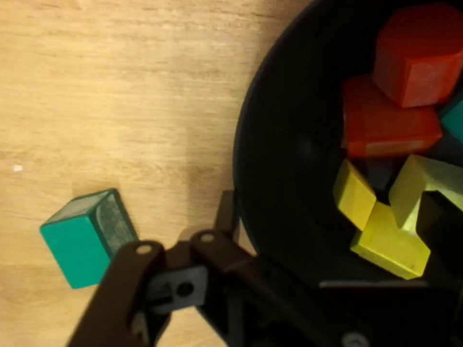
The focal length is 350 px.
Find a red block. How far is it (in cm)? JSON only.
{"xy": [428, 34], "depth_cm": 14.9}
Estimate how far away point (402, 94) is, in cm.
15.9
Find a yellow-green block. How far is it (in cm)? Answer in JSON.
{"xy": [426, 175], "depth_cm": 16.8}
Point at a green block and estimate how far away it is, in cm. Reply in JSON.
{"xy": [87, 230], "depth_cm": 17.7}
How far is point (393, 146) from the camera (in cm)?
17.2
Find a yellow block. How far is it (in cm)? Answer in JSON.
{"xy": [385, 245], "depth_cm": 18.6}
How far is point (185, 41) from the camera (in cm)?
18.2
